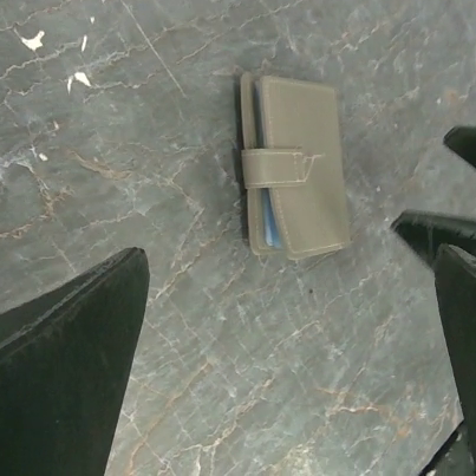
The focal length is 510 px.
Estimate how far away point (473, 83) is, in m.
0.497
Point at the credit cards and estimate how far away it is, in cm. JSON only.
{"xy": [269, 226], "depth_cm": 29.0}
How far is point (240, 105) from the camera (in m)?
0.302
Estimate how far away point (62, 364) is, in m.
0.093
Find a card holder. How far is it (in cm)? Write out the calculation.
Pixel: (295, 162)
Edges: (286, 79), (300, 257)
Size in pixels = sqrt((300 - 286)**2 + (257 - 79)**2) = 179 px
Physical size ~ 10.3 cm
Depth = focal length * physical size / size in pixels = 510 * 10.3 / 179 = 29.3 cm
